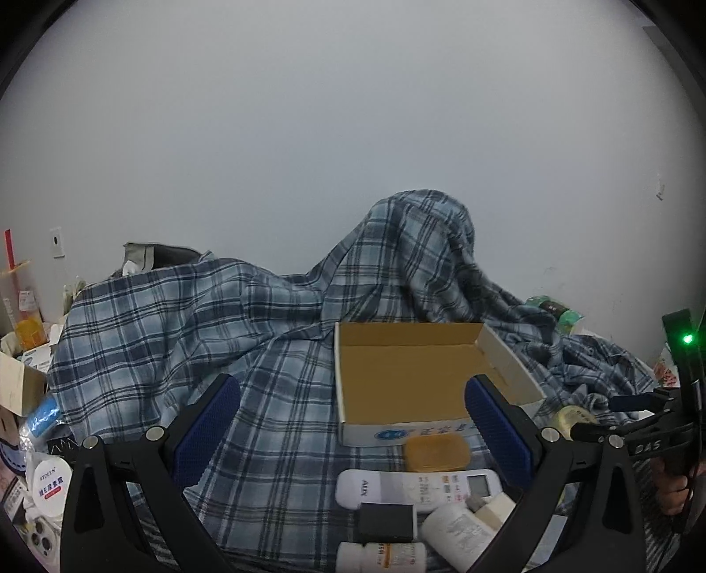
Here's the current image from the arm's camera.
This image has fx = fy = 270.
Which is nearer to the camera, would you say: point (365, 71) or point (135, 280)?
point (135, 280)
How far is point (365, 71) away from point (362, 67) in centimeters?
approximately 1.1 centimeters
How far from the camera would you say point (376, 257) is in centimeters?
approximately 36.1 centimeters
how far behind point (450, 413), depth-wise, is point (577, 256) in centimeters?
approximately 27.3 centimeters
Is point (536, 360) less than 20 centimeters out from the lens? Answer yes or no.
no
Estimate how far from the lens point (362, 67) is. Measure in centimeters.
approximately 37.0 centimeters
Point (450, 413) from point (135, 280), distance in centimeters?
approximately 43.8 centimeters
